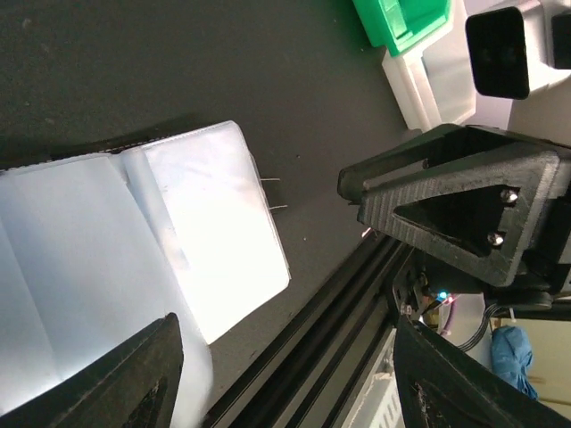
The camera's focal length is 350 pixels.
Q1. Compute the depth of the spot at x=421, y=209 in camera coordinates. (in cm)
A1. 17.3cm.

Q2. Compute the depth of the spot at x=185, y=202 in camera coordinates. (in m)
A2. 0.162m.

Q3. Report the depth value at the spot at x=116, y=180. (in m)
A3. 0.139m.

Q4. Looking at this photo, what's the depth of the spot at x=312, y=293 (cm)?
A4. 25.3cm.

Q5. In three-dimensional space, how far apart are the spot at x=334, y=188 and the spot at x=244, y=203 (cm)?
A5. 11.8cm.

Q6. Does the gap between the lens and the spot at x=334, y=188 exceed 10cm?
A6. Yes.

